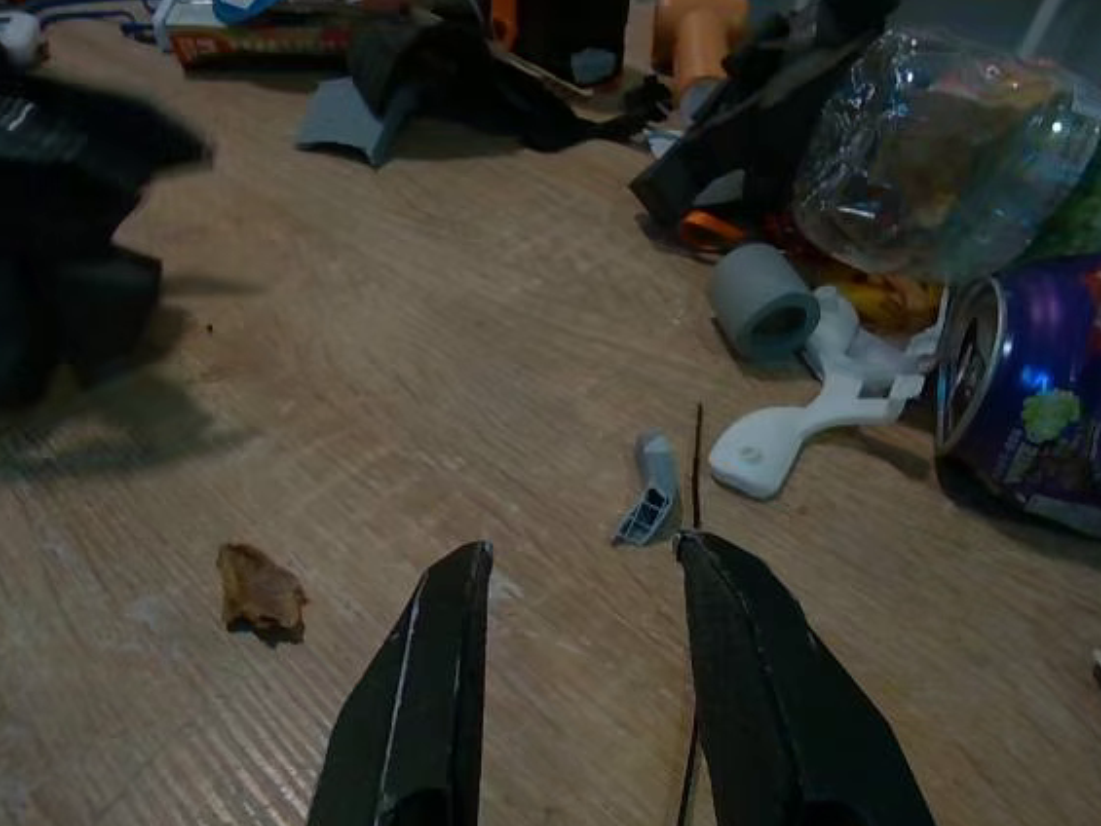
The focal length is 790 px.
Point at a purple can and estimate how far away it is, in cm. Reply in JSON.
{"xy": [1045, 339], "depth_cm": 20.4}
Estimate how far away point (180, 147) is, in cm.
26.2
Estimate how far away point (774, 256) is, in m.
0.29
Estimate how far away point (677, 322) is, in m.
0.31
